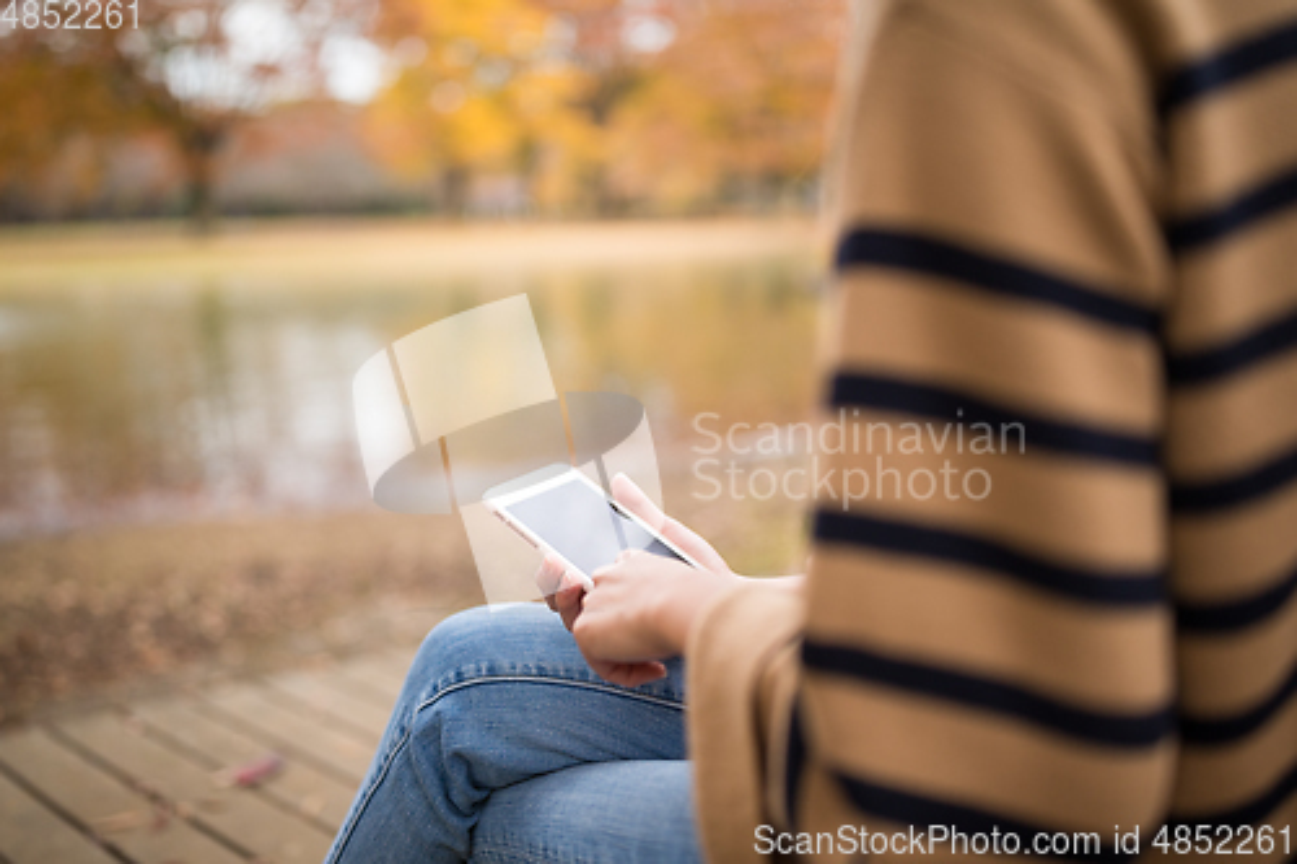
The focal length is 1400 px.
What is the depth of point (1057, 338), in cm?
48.9
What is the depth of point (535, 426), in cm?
94.0
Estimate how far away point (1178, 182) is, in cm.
49.5
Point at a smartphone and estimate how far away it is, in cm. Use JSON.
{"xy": [579, 525], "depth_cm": 77.2}
